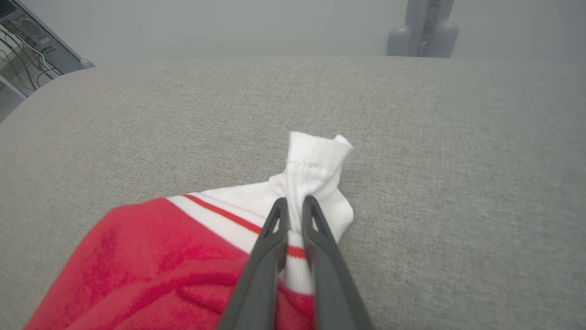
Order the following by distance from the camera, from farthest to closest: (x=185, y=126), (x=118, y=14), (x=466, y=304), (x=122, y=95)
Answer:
(x=118, y=14) → (x=122, y=95) → (x=185, y=126) → (x=466, y=304)

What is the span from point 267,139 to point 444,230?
0.407 feet

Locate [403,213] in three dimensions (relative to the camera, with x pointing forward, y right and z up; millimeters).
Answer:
(116, 57, -16)

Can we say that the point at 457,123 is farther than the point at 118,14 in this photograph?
No

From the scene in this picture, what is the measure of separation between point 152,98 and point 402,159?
0.27m

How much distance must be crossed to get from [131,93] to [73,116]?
98mm

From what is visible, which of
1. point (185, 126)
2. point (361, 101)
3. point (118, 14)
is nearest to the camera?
point (361, 101)

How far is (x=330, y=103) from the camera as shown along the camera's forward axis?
0.17m

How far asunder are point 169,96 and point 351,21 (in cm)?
36.6

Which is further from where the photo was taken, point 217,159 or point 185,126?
point 185,126

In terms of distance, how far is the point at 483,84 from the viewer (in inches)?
6.03

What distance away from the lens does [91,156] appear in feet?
0.75

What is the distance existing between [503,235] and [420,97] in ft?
0.34

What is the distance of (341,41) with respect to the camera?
1.525 feet

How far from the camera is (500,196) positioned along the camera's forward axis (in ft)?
0.36

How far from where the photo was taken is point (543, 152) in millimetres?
115

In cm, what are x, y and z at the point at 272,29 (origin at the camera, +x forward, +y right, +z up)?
(48.7, -4.3, 33.2)

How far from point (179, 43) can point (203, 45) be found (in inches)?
3.09

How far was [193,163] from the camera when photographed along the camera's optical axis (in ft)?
0.58

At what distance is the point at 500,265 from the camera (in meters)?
0.09

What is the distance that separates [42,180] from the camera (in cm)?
23.4

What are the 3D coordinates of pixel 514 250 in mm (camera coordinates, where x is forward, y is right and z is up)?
(96, 98, -30)

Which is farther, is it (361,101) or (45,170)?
(45,170)
